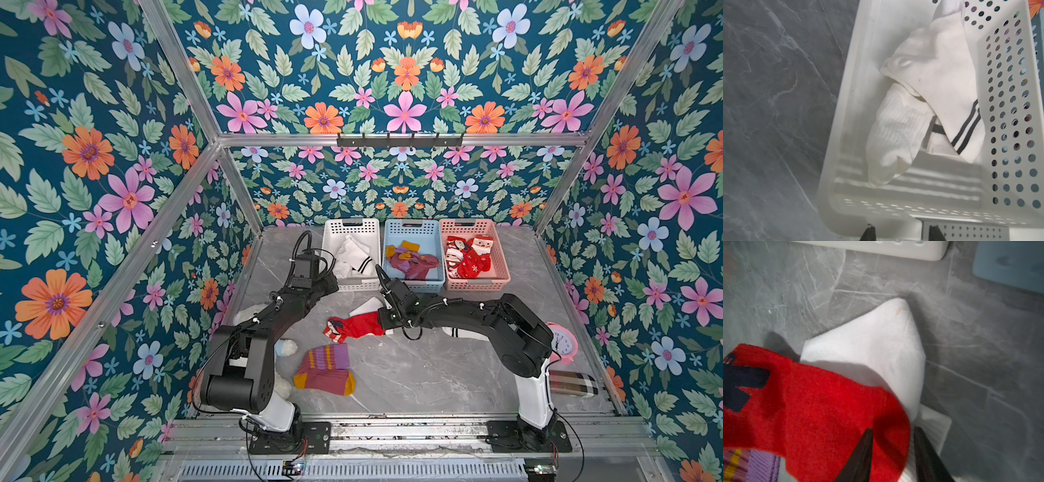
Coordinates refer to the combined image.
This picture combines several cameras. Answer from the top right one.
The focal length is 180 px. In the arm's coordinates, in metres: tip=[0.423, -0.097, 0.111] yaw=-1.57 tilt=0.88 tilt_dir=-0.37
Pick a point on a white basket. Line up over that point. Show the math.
White basket: at (836, 141)
Where the gripper would land: (897, 232)
Offset right in the picture ~ -0.040 m
Offset up in the picture ~ 0.047 m
Picture right, in the arm's axes = (cos(yaw), sin(yaw)) = (cos(-1.57), sin(-1.57)) = (0.001, -1.000)
Picture up, in the arm's axes = (-sin(yaw), cos(yaw)) = (1.000, 0.001)
Move = offset right * picture right + offset up * picture up = -0.040 * (0.001, -1.000) + 0.047 * (1.000, 0.001) = (0.047, 0.040) m
New position = tip + move = (0.423, -0.097) + (0.047, 0.040) = (0.470, -0.057) m
Length of the move = sqrt(0.047**2 + 0.040**2) = 0.062 m
Already lined up (within 0.02 m)? 0.062 >= 0.02, so no
